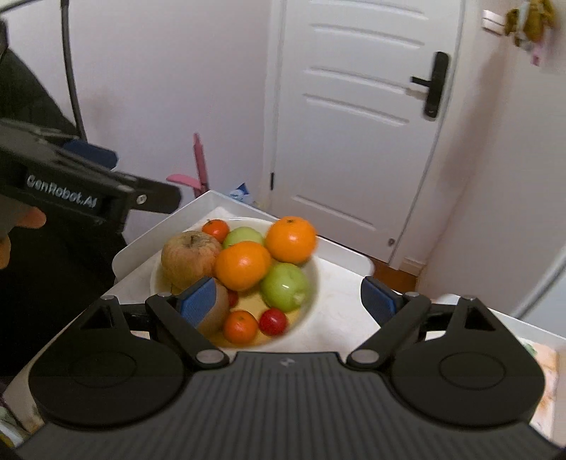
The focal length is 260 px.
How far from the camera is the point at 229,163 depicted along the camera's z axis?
1.167 m

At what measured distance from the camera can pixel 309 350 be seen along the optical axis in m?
0.250

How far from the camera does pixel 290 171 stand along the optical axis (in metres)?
1.366

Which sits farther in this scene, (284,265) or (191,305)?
(284,265)

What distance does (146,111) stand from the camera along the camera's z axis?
67.9cm

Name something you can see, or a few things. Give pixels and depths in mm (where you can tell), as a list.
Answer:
- red tomato [272, 321]: 242 mm
- white tray table [347, 287]: 317 mm
- white bowl [313, 283]: 293 mm
- kiwi [221, 308]
- brownish apple [189, 257]: 252 mm

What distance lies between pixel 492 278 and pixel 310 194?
3.394 feet

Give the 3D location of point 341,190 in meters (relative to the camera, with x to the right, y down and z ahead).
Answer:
(0.271, -0.131, 1.273)

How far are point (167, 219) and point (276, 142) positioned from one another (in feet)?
3.468

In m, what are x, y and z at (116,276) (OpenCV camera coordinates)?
(-0.213, 0.074, 0.278)

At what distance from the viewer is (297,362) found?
55 mm

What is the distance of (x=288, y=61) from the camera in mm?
1047

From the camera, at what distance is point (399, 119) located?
94.8cm

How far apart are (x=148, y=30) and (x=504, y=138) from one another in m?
1.082

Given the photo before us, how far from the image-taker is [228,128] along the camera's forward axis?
41.90 inches

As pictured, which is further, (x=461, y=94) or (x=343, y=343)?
(x=461, y=94)

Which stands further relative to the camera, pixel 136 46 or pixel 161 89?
pixel 161 89

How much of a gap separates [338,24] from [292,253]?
1.026 metres
